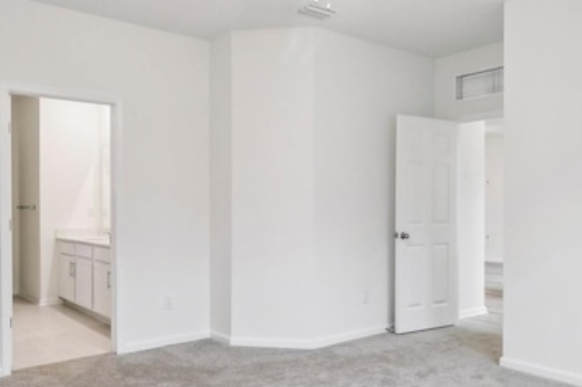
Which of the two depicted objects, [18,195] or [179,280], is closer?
[179,280]

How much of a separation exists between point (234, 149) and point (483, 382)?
2.46 metres

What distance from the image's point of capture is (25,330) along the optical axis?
4.31 m

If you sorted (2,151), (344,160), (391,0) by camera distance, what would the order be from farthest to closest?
1. (344,160)
2. (391,0)
3. (2,151)

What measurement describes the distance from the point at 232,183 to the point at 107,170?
2346mm

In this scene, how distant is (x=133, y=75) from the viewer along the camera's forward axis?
3.95m

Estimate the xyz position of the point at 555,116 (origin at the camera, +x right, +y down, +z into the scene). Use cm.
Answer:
(174, -51, 373)

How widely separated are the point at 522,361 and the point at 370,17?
9.07 ft

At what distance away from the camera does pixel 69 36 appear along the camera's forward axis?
11.7 feet

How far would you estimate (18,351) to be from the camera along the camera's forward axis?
12.1 feet

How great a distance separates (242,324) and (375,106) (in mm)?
2292

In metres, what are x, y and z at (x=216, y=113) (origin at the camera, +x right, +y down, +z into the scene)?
(-0.67, -0.70, 4.39)

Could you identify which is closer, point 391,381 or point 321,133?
point 391,381

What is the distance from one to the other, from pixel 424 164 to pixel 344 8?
171cm

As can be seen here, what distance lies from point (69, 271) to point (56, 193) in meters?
0.96

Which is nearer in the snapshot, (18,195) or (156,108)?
(156,108)

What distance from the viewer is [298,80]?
4.25 meters

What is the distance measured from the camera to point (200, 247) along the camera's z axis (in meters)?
4.37

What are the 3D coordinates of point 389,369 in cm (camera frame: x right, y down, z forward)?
(67, 124, 368)

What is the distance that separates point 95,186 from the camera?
5874 mm

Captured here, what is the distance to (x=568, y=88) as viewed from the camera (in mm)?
3681

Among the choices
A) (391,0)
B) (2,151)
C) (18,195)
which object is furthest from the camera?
(18,195)

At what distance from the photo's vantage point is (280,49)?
4.24m
